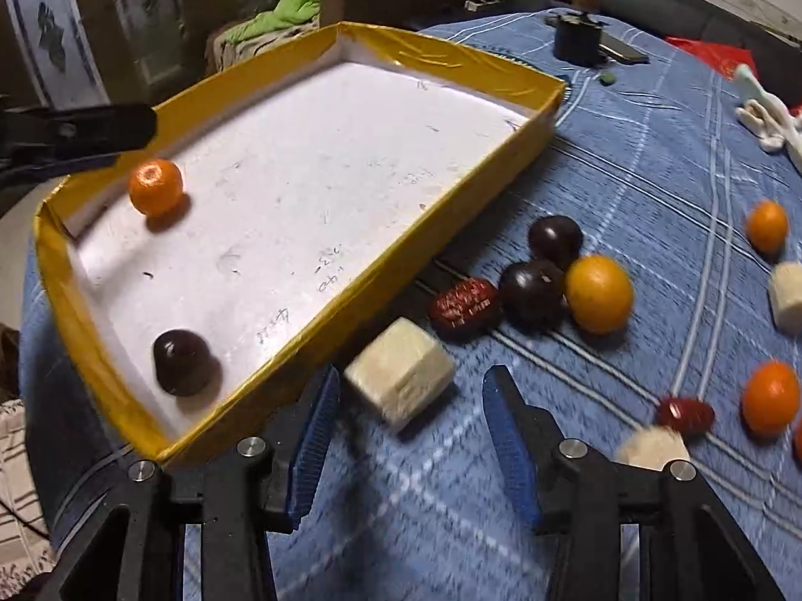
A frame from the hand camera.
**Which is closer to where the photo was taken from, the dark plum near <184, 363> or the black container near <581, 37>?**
dark plum

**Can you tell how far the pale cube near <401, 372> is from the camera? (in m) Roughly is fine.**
0.12

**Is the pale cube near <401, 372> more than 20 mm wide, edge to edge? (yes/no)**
yes

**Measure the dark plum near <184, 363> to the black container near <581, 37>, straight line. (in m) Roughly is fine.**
0.47

